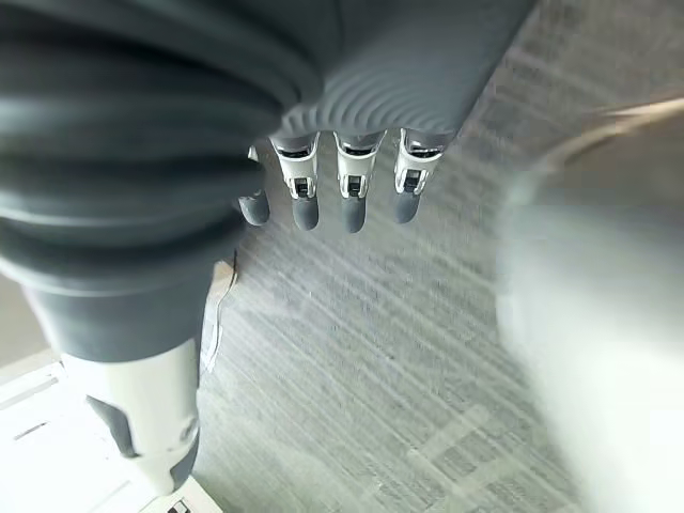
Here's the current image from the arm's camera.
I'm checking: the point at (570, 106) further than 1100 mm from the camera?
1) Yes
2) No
2)
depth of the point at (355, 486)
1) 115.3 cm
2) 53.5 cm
1)
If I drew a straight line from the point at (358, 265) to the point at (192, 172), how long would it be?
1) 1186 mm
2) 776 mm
2)
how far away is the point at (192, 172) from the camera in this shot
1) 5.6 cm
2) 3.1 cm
1)
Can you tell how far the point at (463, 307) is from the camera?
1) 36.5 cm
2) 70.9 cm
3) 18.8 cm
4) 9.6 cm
2)
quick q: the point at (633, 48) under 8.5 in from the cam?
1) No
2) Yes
1)
